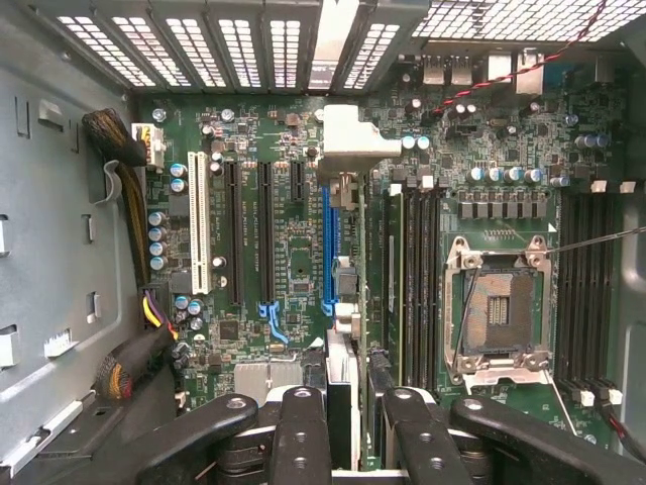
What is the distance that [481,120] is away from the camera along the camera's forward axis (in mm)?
262

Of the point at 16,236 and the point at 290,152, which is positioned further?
the point at 290,152

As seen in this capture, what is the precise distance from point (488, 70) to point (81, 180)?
229mm

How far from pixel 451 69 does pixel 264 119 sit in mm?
120

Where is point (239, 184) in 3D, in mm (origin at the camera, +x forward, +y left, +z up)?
(249, 51, 39)

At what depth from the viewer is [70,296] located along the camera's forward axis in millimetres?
175

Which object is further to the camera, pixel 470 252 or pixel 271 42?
pixel 470 252

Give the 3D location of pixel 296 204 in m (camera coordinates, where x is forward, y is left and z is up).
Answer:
(0.256, 0.016, 0.028)

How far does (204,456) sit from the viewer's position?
0.292 ft

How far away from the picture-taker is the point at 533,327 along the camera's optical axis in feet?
0.898

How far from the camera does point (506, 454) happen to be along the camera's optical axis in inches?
3.58

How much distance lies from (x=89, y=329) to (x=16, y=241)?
0.217 feet

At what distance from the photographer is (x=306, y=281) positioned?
26.1 cm

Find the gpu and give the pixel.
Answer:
(348, 303)

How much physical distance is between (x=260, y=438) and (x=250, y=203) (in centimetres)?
17.7

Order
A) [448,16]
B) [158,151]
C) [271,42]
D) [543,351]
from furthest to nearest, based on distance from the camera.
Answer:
[543,351]
[158,151]
[448,16]
[271,42]

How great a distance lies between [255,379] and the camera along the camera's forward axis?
0.829 feet

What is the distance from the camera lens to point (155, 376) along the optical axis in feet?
0.706
